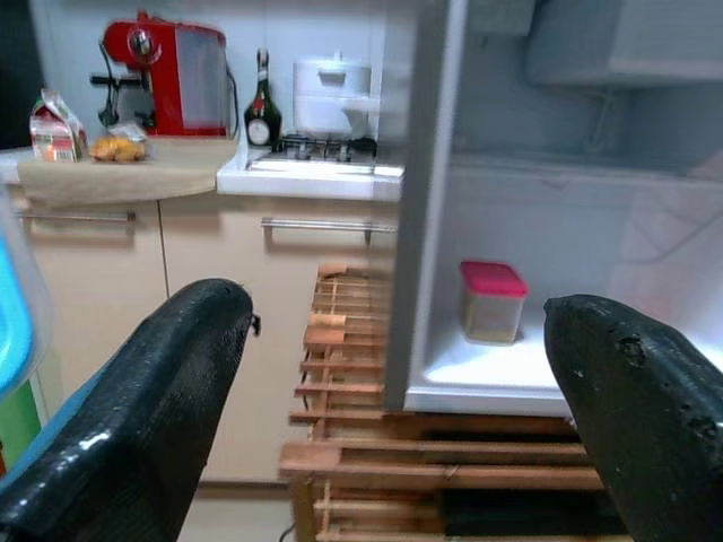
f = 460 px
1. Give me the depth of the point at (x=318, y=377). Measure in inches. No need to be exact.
21in
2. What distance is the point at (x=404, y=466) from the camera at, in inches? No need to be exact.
15in
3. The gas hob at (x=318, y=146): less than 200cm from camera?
yes
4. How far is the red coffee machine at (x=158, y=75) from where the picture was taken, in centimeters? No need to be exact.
100cm
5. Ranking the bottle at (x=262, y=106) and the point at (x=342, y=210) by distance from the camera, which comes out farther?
the bottle at (x=262, y=106)
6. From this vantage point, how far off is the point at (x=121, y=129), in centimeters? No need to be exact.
100cm
